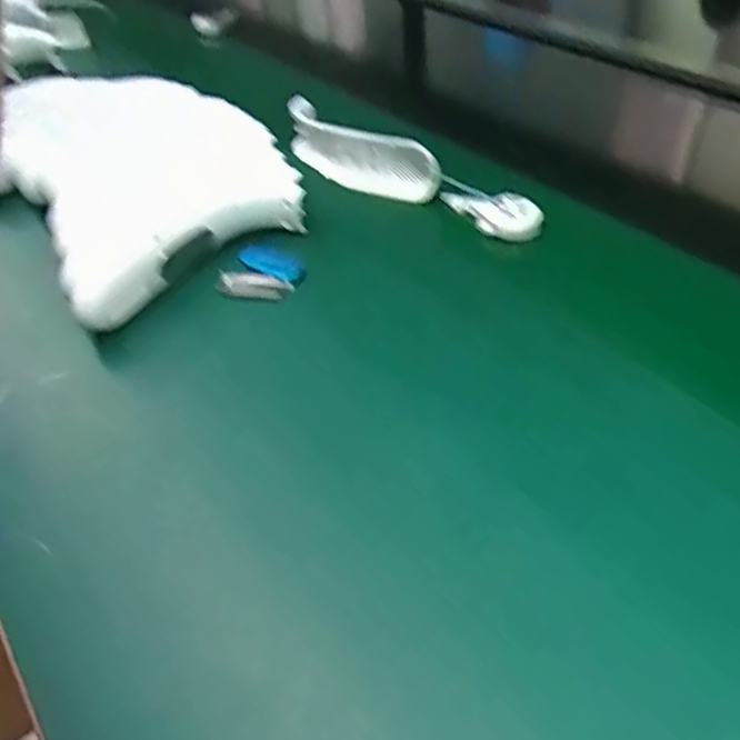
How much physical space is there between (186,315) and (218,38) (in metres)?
0.710

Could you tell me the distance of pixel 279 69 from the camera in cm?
135.8

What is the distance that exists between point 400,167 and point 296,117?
0.123 meters

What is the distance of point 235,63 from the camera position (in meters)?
1.225

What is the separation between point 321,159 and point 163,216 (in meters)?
0.487

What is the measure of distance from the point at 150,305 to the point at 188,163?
63.3 cm

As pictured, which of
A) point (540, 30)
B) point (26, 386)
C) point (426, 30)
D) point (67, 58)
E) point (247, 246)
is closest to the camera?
point (26, 386)

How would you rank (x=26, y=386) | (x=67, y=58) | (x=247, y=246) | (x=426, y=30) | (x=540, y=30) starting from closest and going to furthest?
1. (x=26, y=386)
2. (x=247, y=246)
3. (x=67, y=58)
4. (x=426, y=30)
5. (x=540, y=30)

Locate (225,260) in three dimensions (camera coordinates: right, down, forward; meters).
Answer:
(-0.117, -0.088, 0.573)

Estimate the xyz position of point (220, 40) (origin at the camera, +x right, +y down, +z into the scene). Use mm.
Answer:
(-225, -497, 1075)

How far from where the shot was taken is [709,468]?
0.510m

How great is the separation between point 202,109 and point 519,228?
619 mm

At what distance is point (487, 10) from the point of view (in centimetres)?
205.5

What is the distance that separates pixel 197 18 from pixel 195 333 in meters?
0.703

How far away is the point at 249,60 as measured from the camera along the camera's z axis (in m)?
1.250

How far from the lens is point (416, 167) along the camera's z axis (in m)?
0.658

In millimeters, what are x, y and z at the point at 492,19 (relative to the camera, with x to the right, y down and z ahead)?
(361, -1030, 2094)

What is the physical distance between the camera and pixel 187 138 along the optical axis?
1.052m

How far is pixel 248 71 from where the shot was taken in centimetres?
126.9

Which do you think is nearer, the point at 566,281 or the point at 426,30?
the point at 566,281

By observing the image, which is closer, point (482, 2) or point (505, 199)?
point (505, 199)

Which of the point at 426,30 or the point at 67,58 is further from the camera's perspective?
the point at 426,30

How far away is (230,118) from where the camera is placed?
106.9 centimetres
